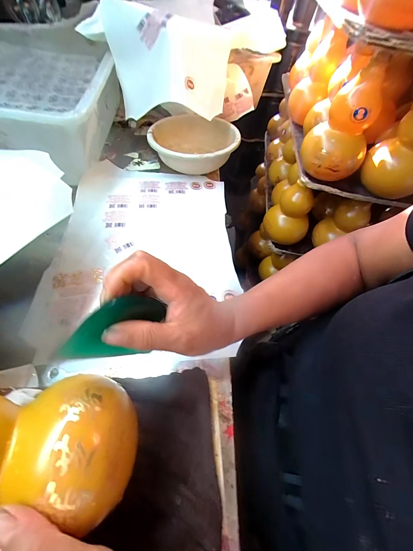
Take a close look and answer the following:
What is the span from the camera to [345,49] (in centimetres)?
49.5

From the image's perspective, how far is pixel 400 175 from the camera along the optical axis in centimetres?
39.5

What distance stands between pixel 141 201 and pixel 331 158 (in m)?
0.338

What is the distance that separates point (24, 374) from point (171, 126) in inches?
21.62

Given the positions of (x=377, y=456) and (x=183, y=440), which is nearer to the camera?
(x=377, y=456)

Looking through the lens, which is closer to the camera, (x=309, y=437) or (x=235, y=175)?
(x=309, y=437)

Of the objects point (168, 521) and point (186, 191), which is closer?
point (168, 521)

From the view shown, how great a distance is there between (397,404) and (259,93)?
87.5 centimetres

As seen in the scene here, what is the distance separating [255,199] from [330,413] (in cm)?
82.9

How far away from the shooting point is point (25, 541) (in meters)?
0.131

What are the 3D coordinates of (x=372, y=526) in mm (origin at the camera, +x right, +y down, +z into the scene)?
(95, 143, 144)

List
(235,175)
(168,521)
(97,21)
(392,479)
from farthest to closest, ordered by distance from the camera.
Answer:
(235,175), (97,21), (168,521), (392,479)

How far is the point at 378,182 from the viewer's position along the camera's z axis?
1.364 ft

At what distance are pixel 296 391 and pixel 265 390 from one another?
52 mm

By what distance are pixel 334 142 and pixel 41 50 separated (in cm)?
72.9

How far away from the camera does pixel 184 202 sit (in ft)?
1.659

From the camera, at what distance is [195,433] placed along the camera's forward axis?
0.796 feet

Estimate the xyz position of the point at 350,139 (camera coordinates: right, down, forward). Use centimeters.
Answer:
(22.5, -21.1, 39.4)

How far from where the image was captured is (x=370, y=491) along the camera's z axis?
15.0 centimetres

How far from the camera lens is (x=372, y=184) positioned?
425 mm

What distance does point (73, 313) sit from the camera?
357mm

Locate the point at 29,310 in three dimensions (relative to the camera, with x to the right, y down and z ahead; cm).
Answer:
(-25.2, 5.0, 36.0)

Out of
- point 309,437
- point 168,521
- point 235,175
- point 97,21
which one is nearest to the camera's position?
point 168,521
